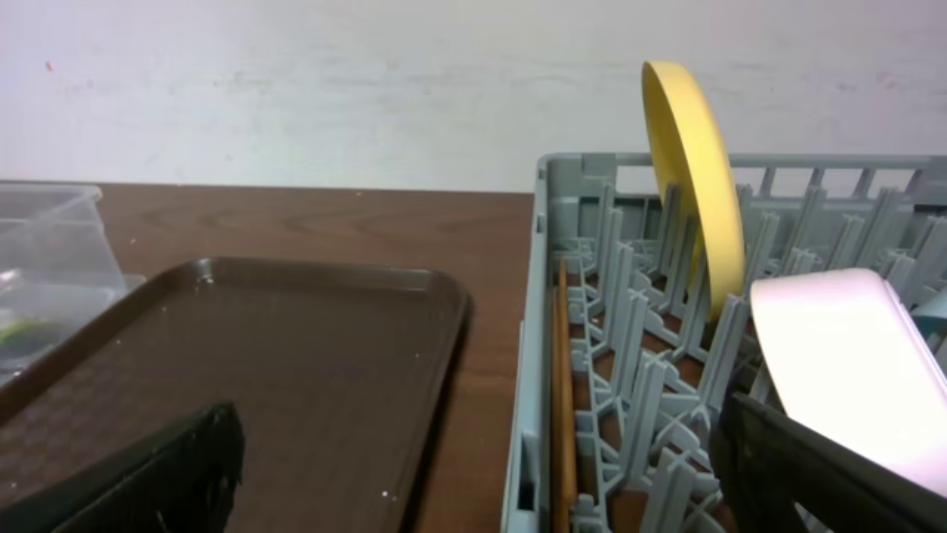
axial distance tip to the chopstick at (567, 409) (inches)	5.9
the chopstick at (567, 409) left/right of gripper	right
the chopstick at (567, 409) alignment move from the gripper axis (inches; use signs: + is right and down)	2.2, 4.8
